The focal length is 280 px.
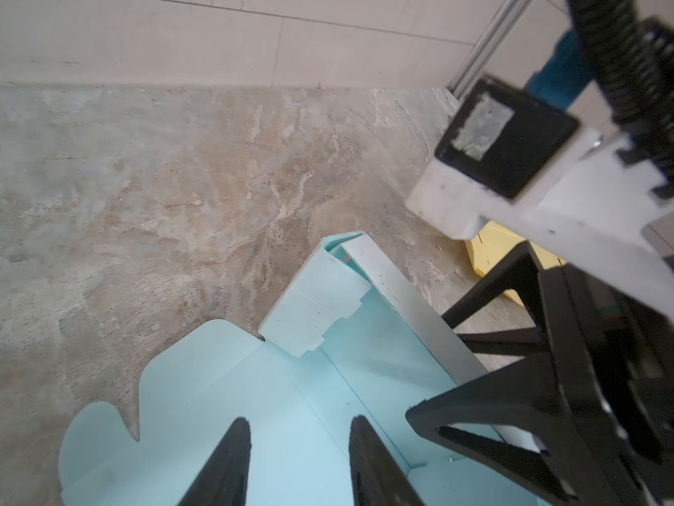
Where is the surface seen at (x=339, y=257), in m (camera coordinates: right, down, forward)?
(0.000, 0.003, 0.170)

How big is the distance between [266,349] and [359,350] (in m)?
0.075

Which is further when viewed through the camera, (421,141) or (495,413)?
(421,141)

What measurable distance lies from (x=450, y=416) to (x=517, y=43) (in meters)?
0.738

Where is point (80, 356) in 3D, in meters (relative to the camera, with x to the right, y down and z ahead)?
(-0.175, 0.066, 0.167)

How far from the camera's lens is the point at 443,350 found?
15.2cm

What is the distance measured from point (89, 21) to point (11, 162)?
0.168 metres

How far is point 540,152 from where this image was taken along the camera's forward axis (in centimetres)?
9.7

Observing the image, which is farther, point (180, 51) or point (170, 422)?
point (180, 51)

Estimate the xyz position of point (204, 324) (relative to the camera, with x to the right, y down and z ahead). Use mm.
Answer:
(-107, 54, 212)

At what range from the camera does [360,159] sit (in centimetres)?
41.5

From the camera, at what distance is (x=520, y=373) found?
0.358 ft

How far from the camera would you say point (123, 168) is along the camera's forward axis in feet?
0.836

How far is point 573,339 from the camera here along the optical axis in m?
0.106

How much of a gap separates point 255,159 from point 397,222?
0.190 m

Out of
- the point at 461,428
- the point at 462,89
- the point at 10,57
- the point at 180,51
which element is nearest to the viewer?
the point at 461,428

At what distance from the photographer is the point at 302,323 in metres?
0.201

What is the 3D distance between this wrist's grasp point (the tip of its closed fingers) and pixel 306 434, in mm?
133

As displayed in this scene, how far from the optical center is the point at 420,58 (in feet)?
1.966

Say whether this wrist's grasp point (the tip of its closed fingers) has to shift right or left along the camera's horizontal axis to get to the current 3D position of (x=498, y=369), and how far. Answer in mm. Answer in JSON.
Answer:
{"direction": "right", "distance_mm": 76}

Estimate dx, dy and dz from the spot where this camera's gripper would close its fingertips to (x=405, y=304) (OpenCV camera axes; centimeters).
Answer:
(5.0, -2.9, 7.0)

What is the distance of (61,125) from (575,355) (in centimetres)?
40.7

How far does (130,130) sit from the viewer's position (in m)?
0.281

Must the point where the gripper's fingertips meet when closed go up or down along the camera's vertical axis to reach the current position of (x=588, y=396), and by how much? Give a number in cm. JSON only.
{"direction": "up", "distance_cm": 1.7}

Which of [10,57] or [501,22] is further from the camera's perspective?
[501,22]

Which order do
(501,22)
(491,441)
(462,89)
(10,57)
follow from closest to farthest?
(491,441)
(10,57)
(501,22)
(462,89)

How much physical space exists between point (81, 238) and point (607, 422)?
0.314 metres
